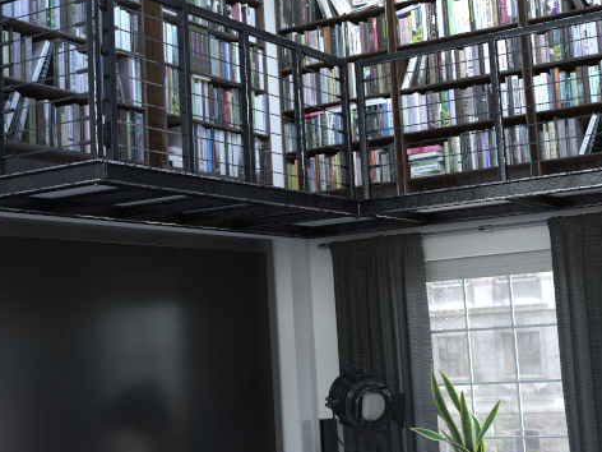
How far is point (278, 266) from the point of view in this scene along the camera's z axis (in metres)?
7.68

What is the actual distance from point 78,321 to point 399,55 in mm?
2342

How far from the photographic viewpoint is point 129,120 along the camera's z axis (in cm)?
593

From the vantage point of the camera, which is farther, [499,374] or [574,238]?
[499,374]

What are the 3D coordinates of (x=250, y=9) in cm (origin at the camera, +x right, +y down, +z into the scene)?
(-32, -136, 705)

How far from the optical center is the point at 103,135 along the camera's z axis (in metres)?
4.77

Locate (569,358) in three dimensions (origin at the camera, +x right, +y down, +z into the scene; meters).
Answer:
(1.60, 0.79, 6.74)

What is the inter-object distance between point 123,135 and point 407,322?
2426 mm

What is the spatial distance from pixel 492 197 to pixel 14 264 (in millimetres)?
2543

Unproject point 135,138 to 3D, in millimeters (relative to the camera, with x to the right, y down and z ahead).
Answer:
(-865, -460, 5943)

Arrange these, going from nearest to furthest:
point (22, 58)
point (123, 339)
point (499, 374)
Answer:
1. point (22, 58)
2. point (123, 339)
3. point (499, 374)

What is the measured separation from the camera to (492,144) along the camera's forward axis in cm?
687

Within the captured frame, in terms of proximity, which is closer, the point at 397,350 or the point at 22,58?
the point at 22,58

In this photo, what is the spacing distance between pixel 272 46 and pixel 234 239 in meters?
1.40

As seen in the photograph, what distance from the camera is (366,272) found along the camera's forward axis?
7.49 m

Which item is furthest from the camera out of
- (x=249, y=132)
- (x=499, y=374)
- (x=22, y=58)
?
(x=499, y=374)

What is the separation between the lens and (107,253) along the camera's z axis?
627 cm

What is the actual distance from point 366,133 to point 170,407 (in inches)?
76.9

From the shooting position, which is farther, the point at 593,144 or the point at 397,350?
the point at 397,350

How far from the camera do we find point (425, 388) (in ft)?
23.7

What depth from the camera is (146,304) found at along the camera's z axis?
6.50 meters

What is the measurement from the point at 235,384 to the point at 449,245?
163 centimetres

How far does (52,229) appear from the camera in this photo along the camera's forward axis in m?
5.92
